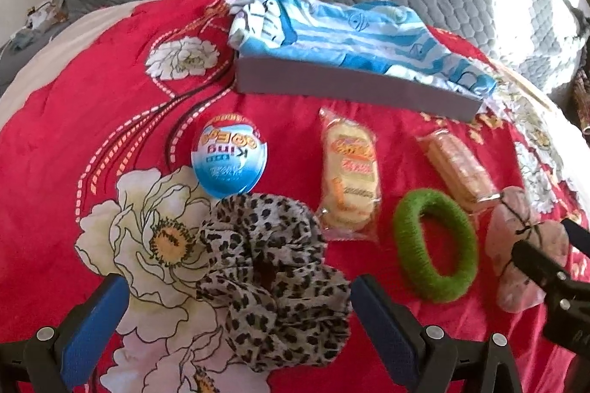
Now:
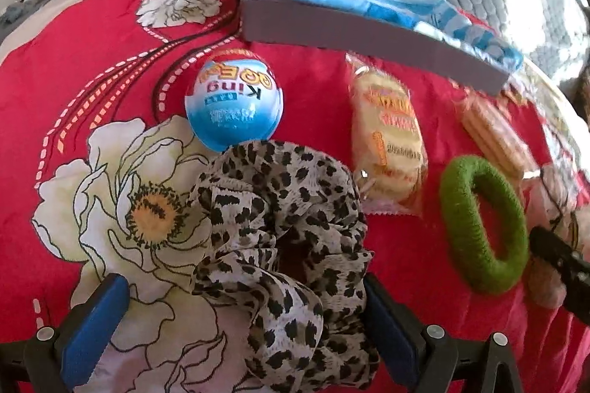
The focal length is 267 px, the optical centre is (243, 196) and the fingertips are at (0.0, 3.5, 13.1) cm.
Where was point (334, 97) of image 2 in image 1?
[310, 143]
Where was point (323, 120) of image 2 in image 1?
[300, 164]
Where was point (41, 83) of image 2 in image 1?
[67, 129]
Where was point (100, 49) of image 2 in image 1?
[117, 101]
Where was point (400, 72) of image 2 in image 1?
[371, 115]
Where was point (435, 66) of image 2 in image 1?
[408, 102]
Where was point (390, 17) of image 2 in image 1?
[364, 65]
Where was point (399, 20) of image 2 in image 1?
[372, 67]
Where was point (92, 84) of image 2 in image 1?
[115, 135]
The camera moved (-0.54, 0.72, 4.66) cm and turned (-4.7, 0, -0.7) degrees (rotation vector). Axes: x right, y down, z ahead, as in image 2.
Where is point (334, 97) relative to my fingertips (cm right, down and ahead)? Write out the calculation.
Same point in image 1: (310, 143)
Lens distortion: too large to triangulate
Depth by eye ≈ 14.8 cm
Right of the camera ≈ 5.6 cm
Down from the camera ≈ -6.0 cm
From the fingertips = (right, down, depth) - fingertips = (5.6, -6.0, 14.8) - (0.0, 3.5, 13.1) = (5.6, -9.5, 1.7) cm
Would closing now pinch that exact spot? no
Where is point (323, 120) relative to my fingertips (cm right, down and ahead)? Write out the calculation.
Same point in image 1: (300, 164)
Lens distortion: too large to triangulate
Depth by eye ≈ 14.0 cm
Right of the camera ≈ 4.5 cm
Down from the camera ≈ -4.2 cm
From the fingertips = (right, down, depth) - fingertips = (4.5, -4.2, 14.0) - (0.0, 3.5, 13.1) = (4.5, -7.7, 0.9) cm
Would closing now pinch that exact spot? no
